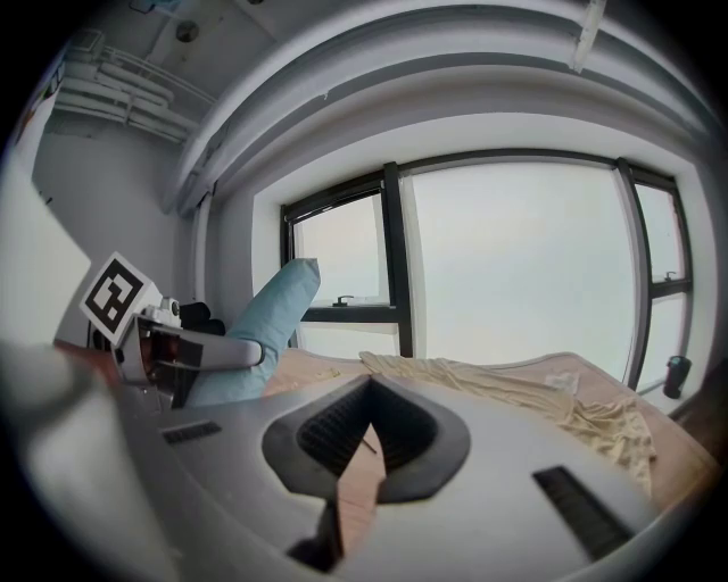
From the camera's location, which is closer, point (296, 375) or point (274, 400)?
point (274, 400)

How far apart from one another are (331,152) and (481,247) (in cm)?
95.1

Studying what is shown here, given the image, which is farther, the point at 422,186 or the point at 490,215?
the point at 422,186

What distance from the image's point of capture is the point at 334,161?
2.782 ft

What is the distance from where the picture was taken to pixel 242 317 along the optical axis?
0.16 meters

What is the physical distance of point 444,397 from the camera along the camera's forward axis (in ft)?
0.24

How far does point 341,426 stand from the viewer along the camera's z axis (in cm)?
7.3

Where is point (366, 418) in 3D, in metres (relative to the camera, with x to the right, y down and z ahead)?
(0.000, 0.083, 0.094)

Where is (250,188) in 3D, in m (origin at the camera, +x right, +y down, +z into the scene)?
(-0.896, -0.773, 1.064)

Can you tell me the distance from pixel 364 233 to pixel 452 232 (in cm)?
53.6

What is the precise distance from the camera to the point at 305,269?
213 millimetres

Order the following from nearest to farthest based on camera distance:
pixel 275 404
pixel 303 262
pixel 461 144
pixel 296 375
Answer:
pixel 275 404, pixel 303 262, pixel 296 375, pixel 461 144

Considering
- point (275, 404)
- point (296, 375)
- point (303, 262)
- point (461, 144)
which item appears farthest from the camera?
point (461, 144)

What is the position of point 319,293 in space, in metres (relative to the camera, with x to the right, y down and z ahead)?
(-0.361, 0.041, 1.258)

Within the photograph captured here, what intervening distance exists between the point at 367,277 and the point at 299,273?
0.90m

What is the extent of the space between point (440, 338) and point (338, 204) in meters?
1.08

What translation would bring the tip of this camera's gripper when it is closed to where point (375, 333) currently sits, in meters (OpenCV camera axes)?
(0.061, 0.231, 0.948)

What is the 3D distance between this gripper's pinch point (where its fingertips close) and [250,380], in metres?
0.11

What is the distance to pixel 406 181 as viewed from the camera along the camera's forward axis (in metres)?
0.95

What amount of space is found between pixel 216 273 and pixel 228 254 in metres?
0.30

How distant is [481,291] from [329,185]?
1.19 m

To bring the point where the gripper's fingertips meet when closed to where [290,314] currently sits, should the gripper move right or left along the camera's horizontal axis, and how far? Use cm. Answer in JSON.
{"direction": "left", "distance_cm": 8.0}

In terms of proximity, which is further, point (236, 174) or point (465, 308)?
point (236, 174)

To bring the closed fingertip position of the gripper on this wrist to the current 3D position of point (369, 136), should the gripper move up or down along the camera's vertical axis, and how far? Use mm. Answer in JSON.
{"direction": "up", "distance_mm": 793}

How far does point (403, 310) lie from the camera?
911 millimetres

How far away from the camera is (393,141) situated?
714mm

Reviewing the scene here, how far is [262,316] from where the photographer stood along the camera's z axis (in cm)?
16.4
